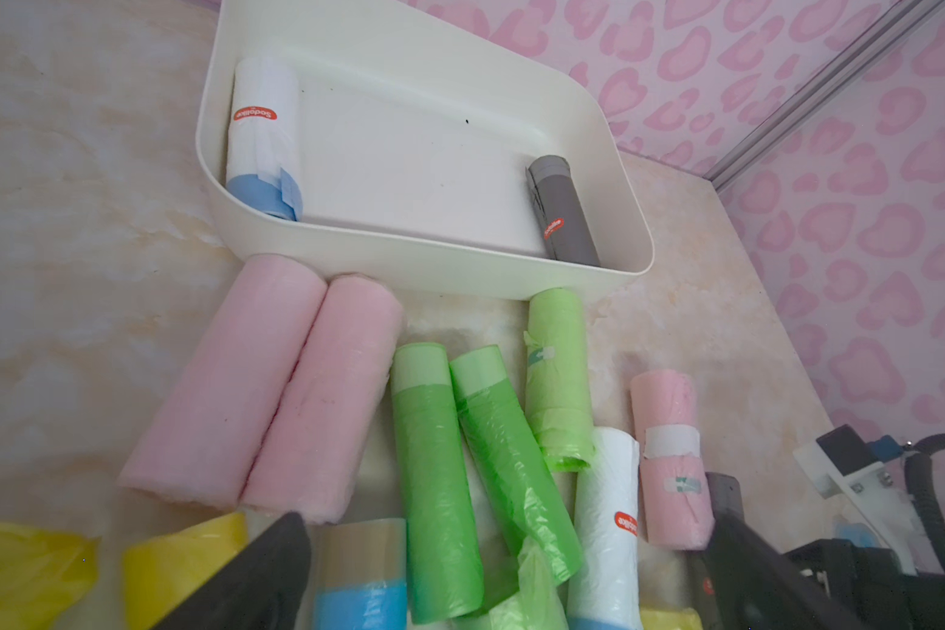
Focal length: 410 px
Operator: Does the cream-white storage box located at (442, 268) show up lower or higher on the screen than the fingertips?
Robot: Higher.
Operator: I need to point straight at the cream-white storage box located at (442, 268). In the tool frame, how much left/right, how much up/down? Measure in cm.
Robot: 4.7 cm to the left / 2.4 cm down.
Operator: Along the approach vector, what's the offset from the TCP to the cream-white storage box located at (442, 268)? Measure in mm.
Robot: 212 mm.
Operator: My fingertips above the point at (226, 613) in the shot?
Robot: Yes.
